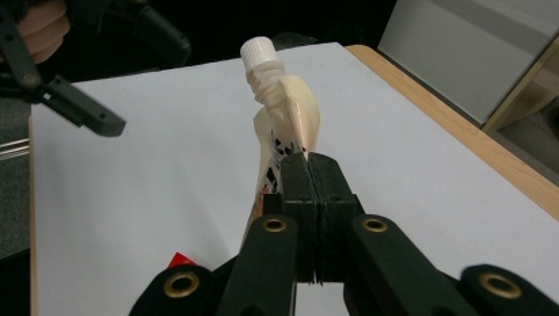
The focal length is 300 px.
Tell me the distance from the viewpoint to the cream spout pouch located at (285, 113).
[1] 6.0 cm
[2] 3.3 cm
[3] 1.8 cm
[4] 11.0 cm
4
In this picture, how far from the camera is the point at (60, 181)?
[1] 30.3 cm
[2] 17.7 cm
1
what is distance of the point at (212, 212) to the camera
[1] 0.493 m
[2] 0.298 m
2
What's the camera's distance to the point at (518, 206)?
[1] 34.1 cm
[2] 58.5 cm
1
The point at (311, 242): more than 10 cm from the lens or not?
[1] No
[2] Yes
1
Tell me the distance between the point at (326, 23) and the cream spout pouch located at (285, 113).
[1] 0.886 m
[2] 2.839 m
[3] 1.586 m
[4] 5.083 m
3
